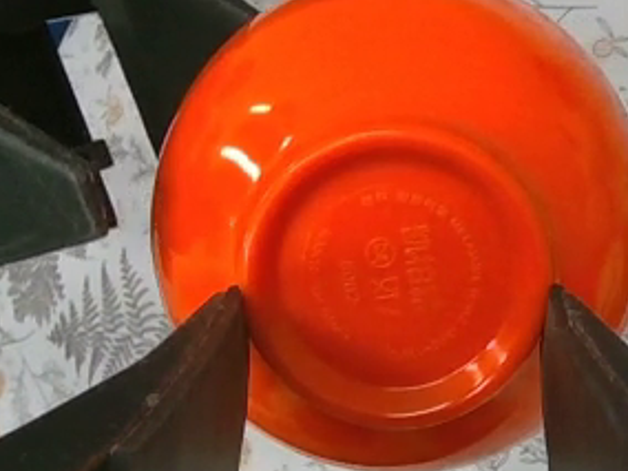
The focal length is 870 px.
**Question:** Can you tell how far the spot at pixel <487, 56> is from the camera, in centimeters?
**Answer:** roughly 15.0cm

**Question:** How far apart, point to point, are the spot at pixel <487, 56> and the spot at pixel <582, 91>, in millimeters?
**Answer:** roughly 20mm

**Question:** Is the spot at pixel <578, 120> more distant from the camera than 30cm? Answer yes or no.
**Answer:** no

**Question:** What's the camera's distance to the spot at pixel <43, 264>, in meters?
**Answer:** roughly 0.583m

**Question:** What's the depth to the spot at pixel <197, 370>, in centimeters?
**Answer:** roughly 10.9cm

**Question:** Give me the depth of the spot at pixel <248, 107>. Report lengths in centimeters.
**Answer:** roughly 15.6cm

